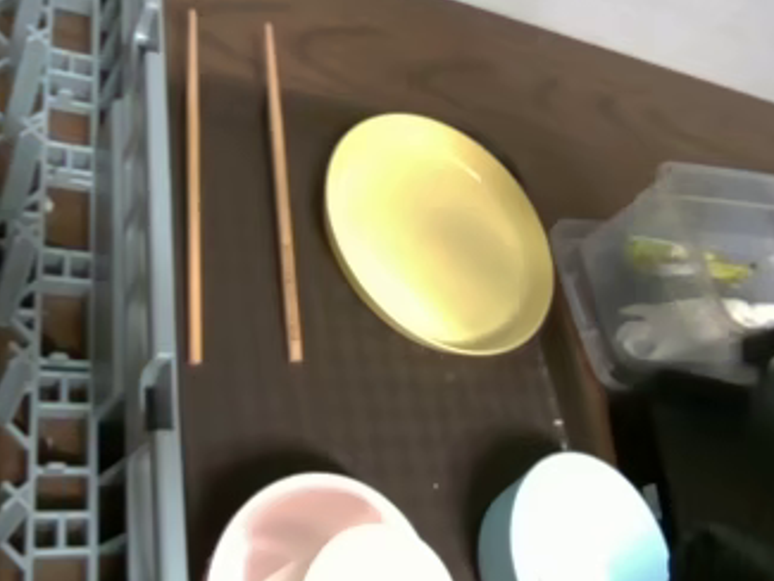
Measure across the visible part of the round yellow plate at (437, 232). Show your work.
Real size ≈ 18.4 cm
Edges: (342, 142), (532, 332)
Apparent size = √((532 − 342)² + (332 − 142)²) = 269 px
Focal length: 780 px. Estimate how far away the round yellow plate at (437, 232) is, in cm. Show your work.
Distance from the camera = focal length × real size / apparent size = 780 × 18.4 / 269 = 53.4 cm
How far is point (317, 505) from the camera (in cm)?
38.1
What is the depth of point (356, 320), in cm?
48.5
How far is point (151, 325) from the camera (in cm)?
31.7
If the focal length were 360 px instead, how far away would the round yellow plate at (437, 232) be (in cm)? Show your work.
Distance from the camera = focal length × real size / apparent size = 360 × 18.4 / 269 = 24.6 cm
